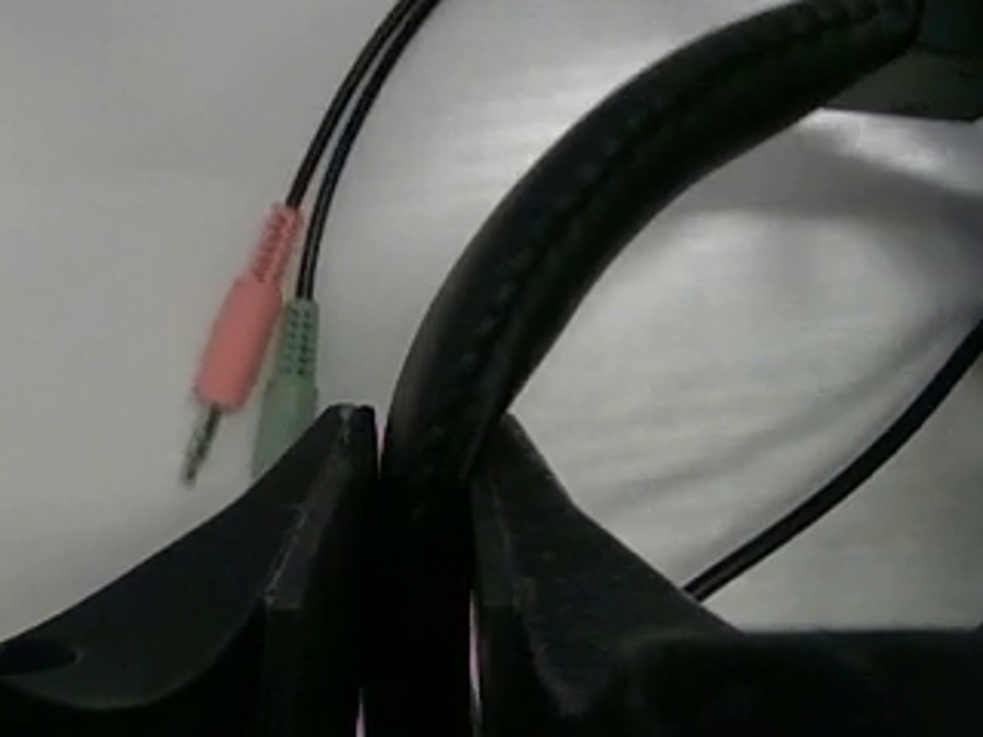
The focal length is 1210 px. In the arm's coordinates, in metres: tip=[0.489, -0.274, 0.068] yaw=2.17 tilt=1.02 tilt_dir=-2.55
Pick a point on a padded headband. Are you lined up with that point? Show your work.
Padded headband: pixel (640, 145)
Where the gripper would land if lowered vertically: (416, 430)
Gap right in the picture ≈ 0.025 m
Gap up in the picture ≈ 0.030 m
Picture right, in the arm's axes = (cos(yaw), sin(yaw)) = (cos(2.17), sin(2.17)) = (-0.564, 0.826)
Picture up, in the arm's axes = (-sin(yaw), cos(yaw)) = (-0.826, -0.564)
Move = gap right × picture right + gap up × picture up = 0.025 × (-0.564, 0.826) + 0.030 × (-0.826, -0.564) = (-0.039, 0.004) m
New position = tip + move = (0.489, -0.274) + (-0.039, 0.004) = (0.450, -0.270) m
Distance to move = √((-0.039)² + 0.004²) = 0.039 m
Lined up (within 0.02 m)? 0.039 ≥ 0.02, so no
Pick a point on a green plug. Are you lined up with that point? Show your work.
Green plug: pixel (290, 394)
Where the gripper would land if lowered vertically: (416, 430)
Gap right in the picture ≈ -0.022 m
Gap up in the picture ≈ 0.007 m
Picture right, in the arm's axes = (cos(yaw), sin(yaw)) = (cos(2.17), sin(2.17)) = (-0.564, 0.826)
Picture up, in the arm's axes = (-sin(yaw), cos(yaw)) = (-0.826, -0.564)
Move = gap right × picture right + gap up × picture up = -0.022 × (-0.564, 0.826) + 0.007 × (-0.826, -0.564) = (0.007, -0.022) m
New position = tip + move = (0.489, -0.274) + (0.007, -0.022) = (0.496, -0.296) m
Distance to move = √(0.007² + (-0.022)²) = 0.023 m
Lined up (within 0.02 m)? 0.023 ≥ 0.02, so no
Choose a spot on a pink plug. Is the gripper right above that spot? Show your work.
Pink plug: pixel (238, 351)
Where the gripper would land if lowered vertically: (416, 430)
Gap right in the picture ≈ -0.030 m
Gap up in the picture ≈ 0.014 m
Picture right, in the arm's axes = (cos(yaw), sin(yaw)) = (cos(2.17), sin(2.17)) = (-0.564, 0.826)
Picture up, in the arm's axes = (-sin(yaw), cos(yaw)) = (-0.826, -0.564)
Move = gap right × picture right + gap up × picture up = -0.030 × (-0.564, 0.826) + 0.014 × (-0.826, -0.564) = (0.005, -0.033) m
New position = tip + move = (0.489, -0.274) + (0.005, -0.033) = (0.494, -0.307) m
Distance to move = √(0.005² + (-0.033)²) = 0.033 m
Lined up (within 0.02 m)? 0.033 ≥ 0.02, so no
